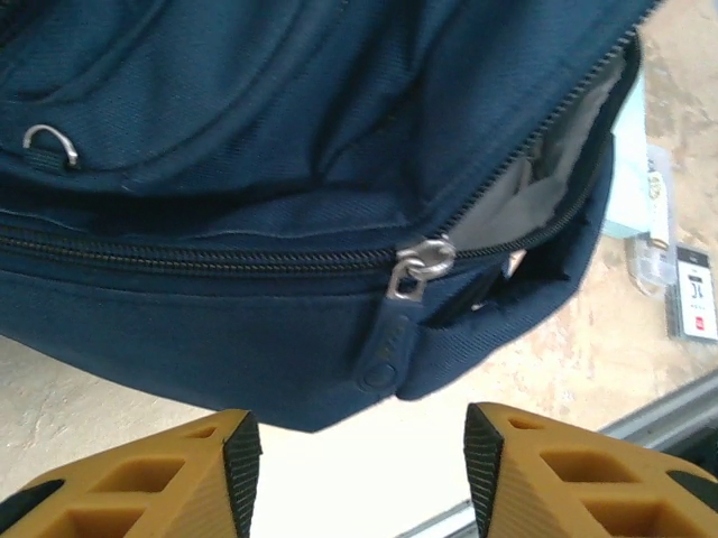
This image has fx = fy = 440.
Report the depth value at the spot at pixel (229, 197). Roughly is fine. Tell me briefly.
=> In this image, the depth of the spot at pixel (229, 197) is roughly 11cm.
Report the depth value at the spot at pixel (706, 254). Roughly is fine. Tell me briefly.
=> In this image, the depth of the spot at pixel (706, 254) is roughly 43cm.
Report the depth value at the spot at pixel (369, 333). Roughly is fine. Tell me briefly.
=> In this image, the depth of the spot at pixel (369, 333) is roughly 12cm.
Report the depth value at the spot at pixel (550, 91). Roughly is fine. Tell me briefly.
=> In this image, the depth of the spot at pixel (550, 91) is roughly 9cm.
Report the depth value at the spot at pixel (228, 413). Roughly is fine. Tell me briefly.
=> In this image, the depth of the spot at pixel (228, 413) is roughly 9cm.
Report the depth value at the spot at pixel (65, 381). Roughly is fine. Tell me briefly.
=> In this image, the depth of the spot at pixel (65, 381) is roughly 20cm.
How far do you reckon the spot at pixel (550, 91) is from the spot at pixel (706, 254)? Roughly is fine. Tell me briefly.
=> Between the spot at pixel (550, 91) and the spot at pixel (706, 254), the distance is 46cm.
